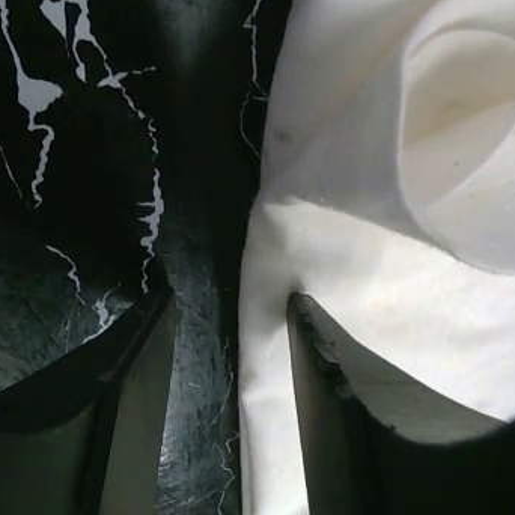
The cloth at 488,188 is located 6.9 centimeters from the end effector's fingertips.
